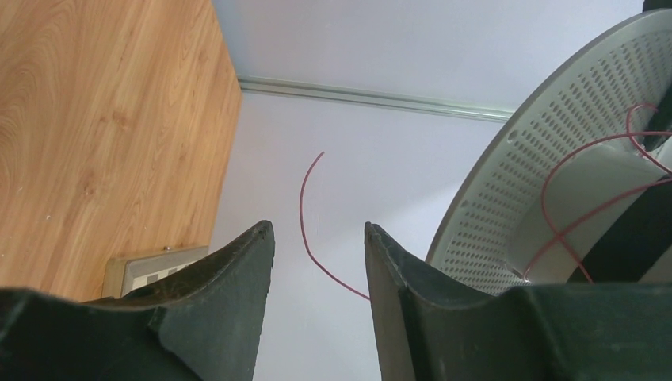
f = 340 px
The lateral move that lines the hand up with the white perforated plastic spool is 0.120 m right.
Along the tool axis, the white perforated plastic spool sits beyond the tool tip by 0.041 m.
